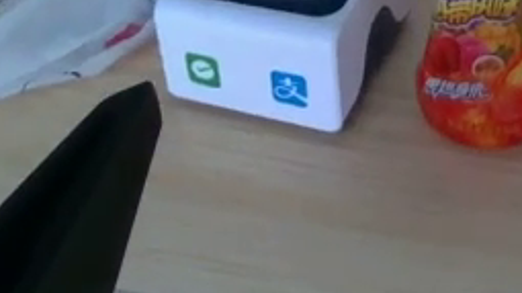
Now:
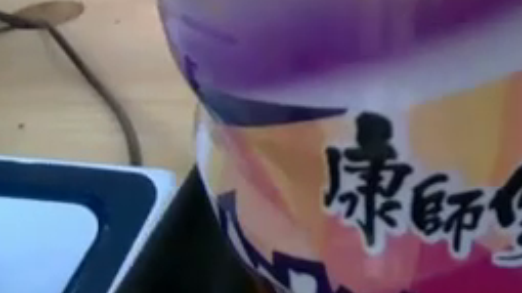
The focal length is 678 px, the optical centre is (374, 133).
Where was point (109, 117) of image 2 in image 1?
out of view
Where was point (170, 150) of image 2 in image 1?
out of view
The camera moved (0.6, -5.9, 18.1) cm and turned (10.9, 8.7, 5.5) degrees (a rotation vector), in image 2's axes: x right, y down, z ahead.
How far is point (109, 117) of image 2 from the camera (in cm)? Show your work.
Match in image 1: out of view, so can't triangulate
Estimated depth: about 34.0 cm
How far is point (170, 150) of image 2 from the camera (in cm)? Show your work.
Match in image 1: out of view, so can't triangulate
Estimated depth: about 31.1 cm
